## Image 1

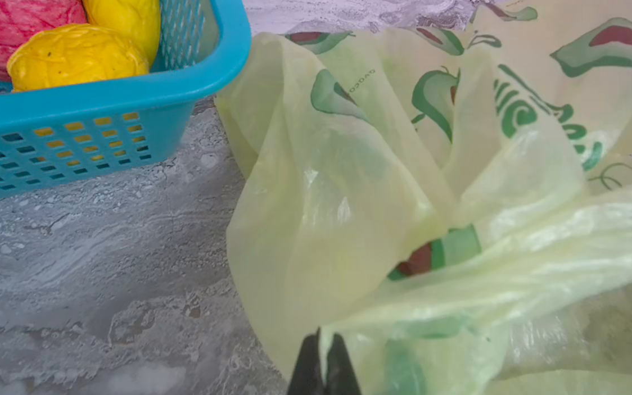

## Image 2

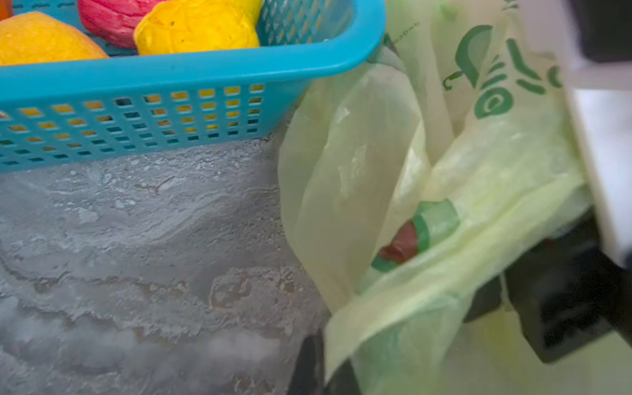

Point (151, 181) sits 0.217 meters from the camera.
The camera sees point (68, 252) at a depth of 0.199 meters.
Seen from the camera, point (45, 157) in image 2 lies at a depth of 0.196 meters.
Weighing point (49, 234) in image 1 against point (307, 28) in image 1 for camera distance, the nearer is point (49, 234) in image 1.
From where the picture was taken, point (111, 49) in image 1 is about 0.183 meters away.
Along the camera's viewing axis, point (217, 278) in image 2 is 0.204 meters out.
